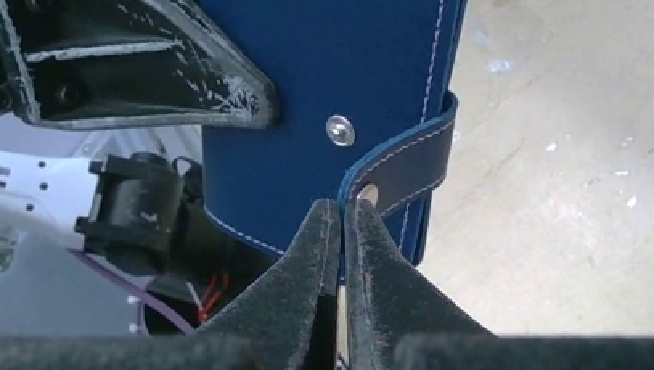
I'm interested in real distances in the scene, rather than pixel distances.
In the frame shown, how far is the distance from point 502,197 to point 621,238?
0.091m

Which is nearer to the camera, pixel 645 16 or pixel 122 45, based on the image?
pixel 122 45

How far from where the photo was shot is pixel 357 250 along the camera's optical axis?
0.369ft

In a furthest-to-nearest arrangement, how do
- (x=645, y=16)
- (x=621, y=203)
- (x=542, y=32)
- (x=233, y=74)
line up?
(x=542, y=32), (x=645, y=16), (x=621, y=203), (x=233, y=74)

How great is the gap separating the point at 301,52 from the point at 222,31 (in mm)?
25

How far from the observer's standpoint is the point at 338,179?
19.2 cm

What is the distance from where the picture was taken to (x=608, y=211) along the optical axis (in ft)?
1.511

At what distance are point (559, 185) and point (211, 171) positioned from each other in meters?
0.334

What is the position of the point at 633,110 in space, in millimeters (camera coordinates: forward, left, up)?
(471, -212, 52)

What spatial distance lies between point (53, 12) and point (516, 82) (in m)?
0.398

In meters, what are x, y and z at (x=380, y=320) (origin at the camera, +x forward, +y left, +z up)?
(0.083, -0.006, -0.016)

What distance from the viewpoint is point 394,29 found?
16.4cm

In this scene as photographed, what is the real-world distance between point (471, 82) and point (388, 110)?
1.319ft

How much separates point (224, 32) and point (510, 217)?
1.169 ft

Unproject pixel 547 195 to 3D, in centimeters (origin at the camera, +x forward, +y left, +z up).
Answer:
(49.0, -15.6, -0.7)

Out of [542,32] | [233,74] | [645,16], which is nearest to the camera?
[233,74]

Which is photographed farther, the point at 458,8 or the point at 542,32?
the point at 542,32

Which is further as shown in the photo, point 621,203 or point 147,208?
point 147,208

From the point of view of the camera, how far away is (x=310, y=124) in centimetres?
18.9

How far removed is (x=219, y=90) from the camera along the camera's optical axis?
0.636 ft

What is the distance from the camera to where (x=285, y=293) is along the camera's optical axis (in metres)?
0.094

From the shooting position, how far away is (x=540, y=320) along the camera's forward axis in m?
0.464

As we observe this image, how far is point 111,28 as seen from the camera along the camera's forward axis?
8.04 inches
